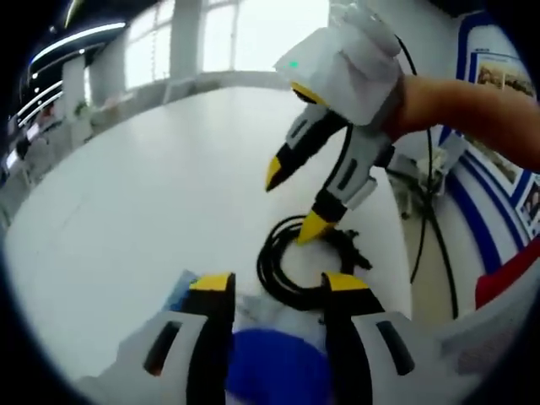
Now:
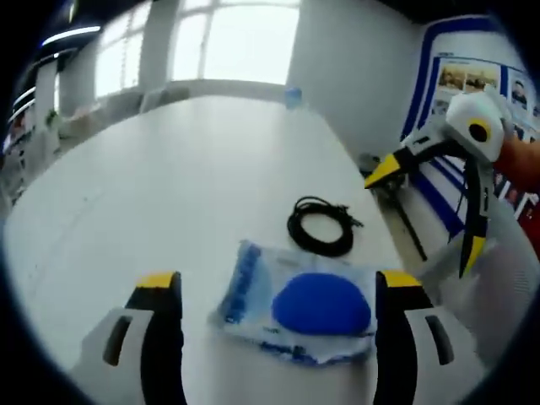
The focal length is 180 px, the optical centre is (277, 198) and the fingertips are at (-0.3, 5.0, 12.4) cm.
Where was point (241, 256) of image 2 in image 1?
[177, 292]
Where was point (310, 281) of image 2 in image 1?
[259, 339]
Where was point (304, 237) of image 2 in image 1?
[270, 280]
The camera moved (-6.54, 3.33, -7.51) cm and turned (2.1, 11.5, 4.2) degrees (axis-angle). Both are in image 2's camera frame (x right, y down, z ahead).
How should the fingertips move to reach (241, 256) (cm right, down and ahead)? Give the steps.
Same point in image 1: (177, 292)
Lens distortion: too large to triangulate
Depth ≈ 17.3 cm
Right of the camera ≈ -3.6 cm
Down from the camera ≈ 6.0 cm
Offset = (right, down, depth) − fingertips = (-3.6, 6.0, 17.3) − (-0.3, 5.0, 12.4) = (-3.3, 1.0, 4.9) cm
Is that point where the fingertips would close? no
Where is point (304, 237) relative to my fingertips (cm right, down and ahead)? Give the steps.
Same point in image 1: (270, 280)
Lens distortion: small
Without the rotation = (270, 280) rotated by (-2.1, -11.5, -4.2) degrees = (239, 292)
Shift in x = 239 − 304 = -65 px
Pixels from centre = 239 − 277 = -38 px
Depth = (focal length × move right − pixels from centre × move ahead) / shift = (180 × (-6.54) − (-38) × (-7.51)) / (-65) = (-1177.2 − 285.38) / (-65) = -1462.58 / (-65) = 22.5 cm
Right of the camera ≈ 3.5 cm
Down from the camera ≈ 5.0 cm
Offset = (right, down, depth) − fingertips = (3.5, 5.0, 22.5) − (-0.3, 5.0, 12.4) = (3.8, 0.0, 10.1) cm
Is that point where the fingertips would close? no
